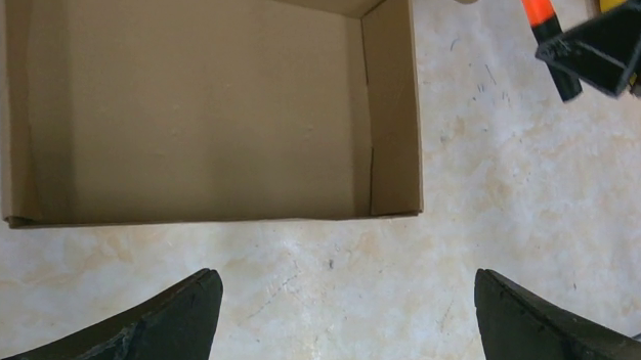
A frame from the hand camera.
**If the hand keeps moving straight where it points, how far until the fingertips are level with the box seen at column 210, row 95, in metres?**
Estimated 0.202 m.

**distance gripper fingertips→the orange-and-black marker, in metres?**
That's about 0.322 m.

**Which way must you shift to be aligned with the box: left or right?**
Left!

